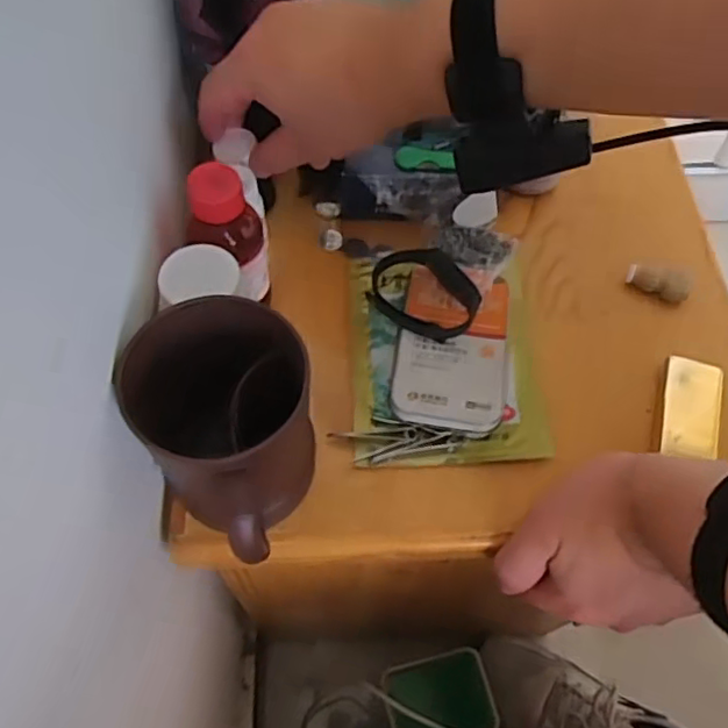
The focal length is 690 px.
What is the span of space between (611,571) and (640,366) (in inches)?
5.52

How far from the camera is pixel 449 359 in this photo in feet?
1.347

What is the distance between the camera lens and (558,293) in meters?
0.458

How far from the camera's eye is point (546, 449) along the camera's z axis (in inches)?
15.84

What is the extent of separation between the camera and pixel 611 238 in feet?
1.618

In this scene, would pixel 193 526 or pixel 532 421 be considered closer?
pixel 193 526

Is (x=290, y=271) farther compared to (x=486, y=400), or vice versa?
(x=290, y=271)

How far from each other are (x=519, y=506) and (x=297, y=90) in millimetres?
254

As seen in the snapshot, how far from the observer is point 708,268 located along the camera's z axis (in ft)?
1.599

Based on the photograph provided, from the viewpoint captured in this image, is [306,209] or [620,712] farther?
[620,712]

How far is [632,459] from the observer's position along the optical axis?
0.366m

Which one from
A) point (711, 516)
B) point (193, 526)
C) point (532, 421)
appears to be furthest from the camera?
point (532, 421)

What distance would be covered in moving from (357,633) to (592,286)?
1.589 ft

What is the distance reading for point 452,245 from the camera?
0.453 m

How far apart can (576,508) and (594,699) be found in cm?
46.1

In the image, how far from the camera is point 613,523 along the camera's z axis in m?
0.337

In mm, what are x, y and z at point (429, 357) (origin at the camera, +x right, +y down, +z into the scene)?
(39, -4, 410)

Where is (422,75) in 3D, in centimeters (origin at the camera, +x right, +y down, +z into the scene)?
(2.8, -13.6, 32.7)

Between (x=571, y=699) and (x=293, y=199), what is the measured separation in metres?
0.566

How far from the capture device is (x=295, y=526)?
14.90 inches

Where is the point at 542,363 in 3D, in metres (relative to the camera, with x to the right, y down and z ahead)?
(0.111, 0.000, 0.432)

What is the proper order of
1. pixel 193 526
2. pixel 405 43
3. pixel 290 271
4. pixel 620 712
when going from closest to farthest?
pixel 405 43, pixel 193 526, pixel 290 271, pixel 620 712

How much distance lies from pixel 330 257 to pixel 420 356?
4.18 inches
